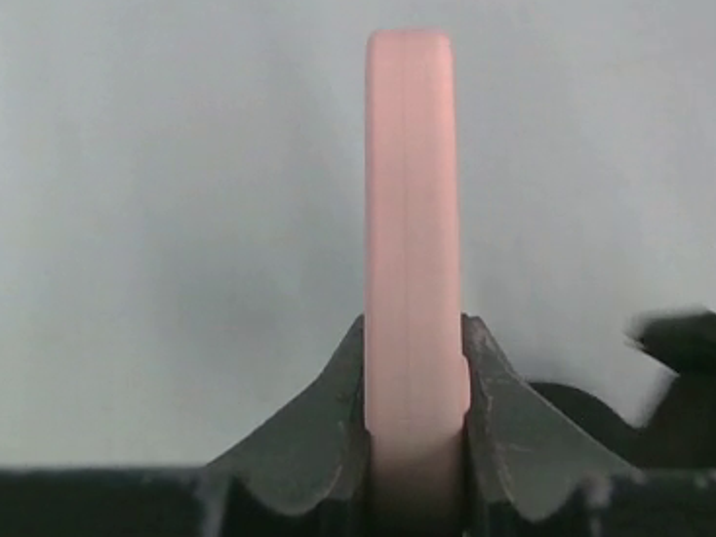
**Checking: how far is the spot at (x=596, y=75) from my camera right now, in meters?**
about 0.41 meters

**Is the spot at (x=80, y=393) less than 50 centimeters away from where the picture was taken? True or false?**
true

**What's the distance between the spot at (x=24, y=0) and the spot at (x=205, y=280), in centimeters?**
about 17 centimeters

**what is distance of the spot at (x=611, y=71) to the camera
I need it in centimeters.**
about 41 centimeters

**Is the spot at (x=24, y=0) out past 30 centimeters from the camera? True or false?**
true

